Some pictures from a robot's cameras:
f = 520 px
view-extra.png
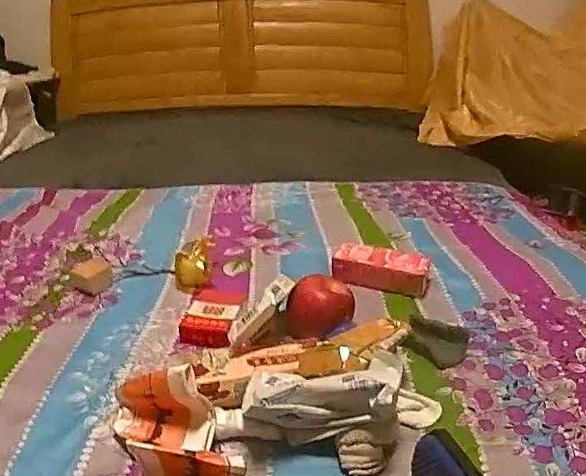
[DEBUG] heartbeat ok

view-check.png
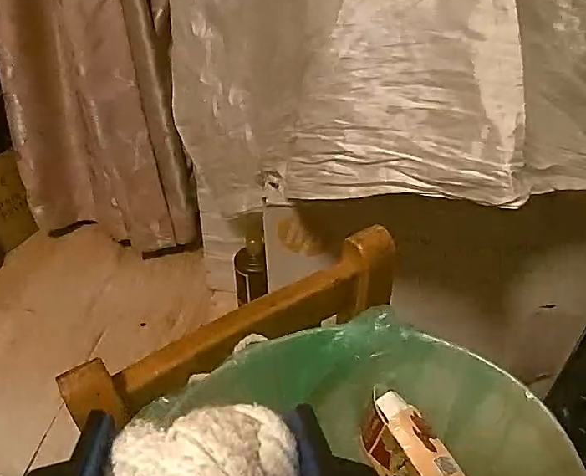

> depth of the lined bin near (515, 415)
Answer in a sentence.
The lined bin near (515, 415) sits about 26.9 cm away.
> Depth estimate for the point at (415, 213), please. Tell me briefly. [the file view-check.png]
Estimated at 59.6 cm.
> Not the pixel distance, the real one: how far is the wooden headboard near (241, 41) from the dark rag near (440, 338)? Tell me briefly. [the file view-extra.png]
~162.9 cm
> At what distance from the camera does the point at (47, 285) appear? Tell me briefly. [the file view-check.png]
Roughly 112.9 cm.
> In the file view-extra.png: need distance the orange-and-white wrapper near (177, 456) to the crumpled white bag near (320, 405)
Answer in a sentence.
It comes to 12.1 cm.
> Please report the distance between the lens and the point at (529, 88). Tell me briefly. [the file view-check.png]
40.3 cm from the camera.
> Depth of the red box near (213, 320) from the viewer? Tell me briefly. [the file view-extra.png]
Estimated at 54.7 cm.
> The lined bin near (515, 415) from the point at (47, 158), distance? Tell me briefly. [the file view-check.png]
117.0 cm or so.
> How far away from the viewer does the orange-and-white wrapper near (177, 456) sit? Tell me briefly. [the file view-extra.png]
Somewhere near 33.4 cm.
